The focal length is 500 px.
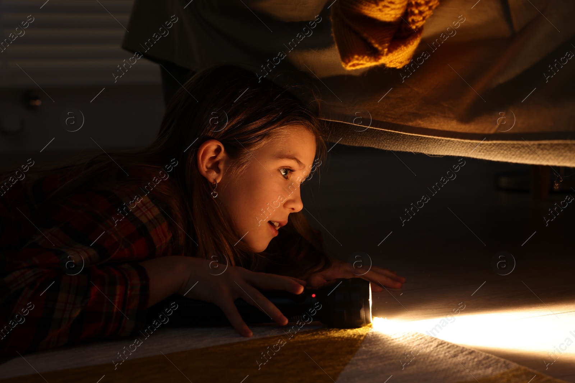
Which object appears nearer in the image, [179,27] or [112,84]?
[179,27]

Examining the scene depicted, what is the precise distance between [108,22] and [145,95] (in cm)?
46

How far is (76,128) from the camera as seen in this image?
112 inches

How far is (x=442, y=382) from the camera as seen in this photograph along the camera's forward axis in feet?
1.73

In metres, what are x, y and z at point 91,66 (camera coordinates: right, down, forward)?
(-1.09, -0.69, 2.74)

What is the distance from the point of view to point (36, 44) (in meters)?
2.62

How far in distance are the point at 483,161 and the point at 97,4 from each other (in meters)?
2.28

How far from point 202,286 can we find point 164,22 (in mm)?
880

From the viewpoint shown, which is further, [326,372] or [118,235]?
[118,235]

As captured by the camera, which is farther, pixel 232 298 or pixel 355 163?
pixel 355 163

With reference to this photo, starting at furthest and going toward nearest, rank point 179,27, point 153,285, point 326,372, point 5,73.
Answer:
1. point 5,73
2. point 179,27
3. point 153,285
4. point 326,372

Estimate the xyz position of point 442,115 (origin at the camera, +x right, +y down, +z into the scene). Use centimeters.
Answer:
(26, -13, 83)

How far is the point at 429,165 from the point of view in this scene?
116 inches

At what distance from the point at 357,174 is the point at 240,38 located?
1643 millimetres

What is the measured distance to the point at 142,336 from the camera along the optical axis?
0.69 m

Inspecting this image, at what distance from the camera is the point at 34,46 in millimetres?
2625

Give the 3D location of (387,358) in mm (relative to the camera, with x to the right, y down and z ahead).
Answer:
(120, 201, 599)

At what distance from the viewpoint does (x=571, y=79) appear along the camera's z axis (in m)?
0.68

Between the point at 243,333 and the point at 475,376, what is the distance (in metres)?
0.30

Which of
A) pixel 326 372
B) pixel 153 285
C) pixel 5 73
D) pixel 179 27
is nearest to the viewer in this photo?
pixel 326 372

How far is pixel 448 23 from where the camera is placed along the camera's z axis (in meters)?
0.81

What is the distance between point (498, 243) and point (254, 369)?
34.4 inches

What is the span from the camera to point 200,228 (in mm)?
886
